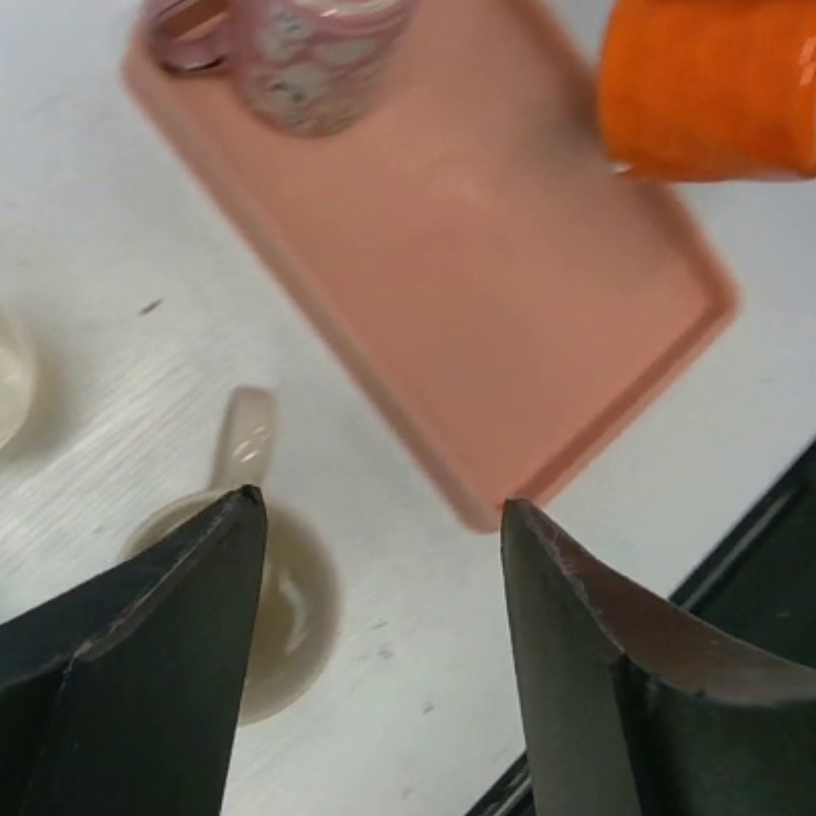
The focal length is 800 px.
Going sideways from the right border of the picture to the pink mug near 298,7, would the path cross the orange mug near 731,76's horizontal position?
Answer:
Yes
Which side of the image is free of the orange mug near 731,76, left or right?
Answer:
Left
